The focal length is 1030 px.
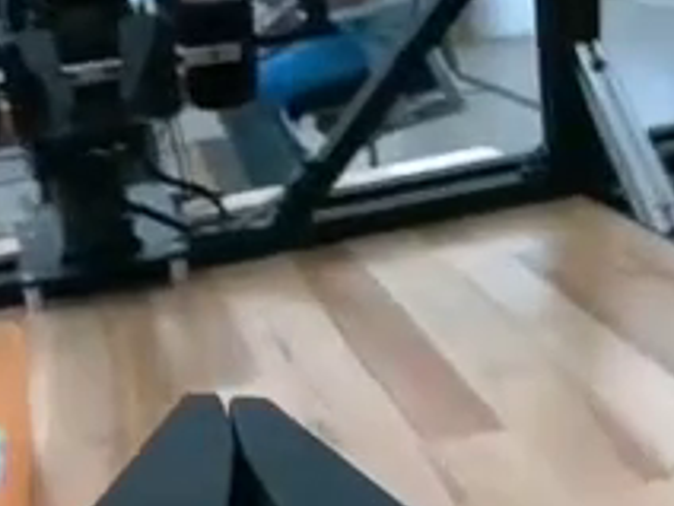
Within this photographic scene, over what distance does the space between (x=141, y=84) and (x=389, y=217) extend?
0.290m

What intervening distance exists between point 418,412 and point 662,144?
409 mm

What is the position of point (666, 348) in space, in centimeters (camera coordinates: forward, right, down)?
(56.3, 16.4, 4.9)

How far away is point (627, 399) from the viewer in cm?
51.6

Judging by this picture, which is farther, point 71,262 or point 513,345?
point 71,262

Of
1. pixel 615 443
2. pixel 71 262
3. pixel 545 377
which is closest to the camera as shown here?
pixel 615 443

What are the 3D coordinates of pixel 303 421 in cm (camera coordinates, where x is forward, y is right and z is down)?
(53.0, -1.9, 8.6)

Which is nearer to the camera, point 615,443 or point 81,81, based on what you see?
point 615,443

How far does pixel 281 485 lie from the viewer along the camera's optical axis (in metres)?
0.084

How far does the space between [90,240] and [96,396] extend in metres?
0.193

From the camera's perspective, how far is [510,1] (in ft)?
2.813

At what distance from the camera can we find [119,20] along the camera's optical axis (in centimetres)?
57.7

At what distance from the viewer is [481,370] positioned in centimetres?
56.2

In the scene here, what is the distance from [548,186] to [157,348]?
0.341 m

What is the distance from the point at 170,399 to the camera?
0.569 meters

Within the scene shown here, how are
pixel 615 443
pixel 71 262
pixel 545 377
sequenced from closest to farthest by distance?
pixel 615 443 < pixel 545 377 < pixel 71 262

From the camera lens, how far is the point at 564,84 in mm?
793

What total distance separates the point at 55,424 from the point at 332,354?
0.163m

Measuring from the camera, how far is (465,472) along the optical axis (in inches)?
18.50

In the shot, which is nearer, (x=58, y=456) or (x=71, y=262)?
(x=58, y=456)

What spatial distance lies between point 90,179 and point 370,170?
24.5 cm

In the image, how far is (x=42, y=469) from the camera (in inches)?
19.95

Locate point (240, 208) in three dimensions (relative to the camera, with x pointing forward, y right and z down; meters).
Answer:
(0.820, -0.079, -0.035)
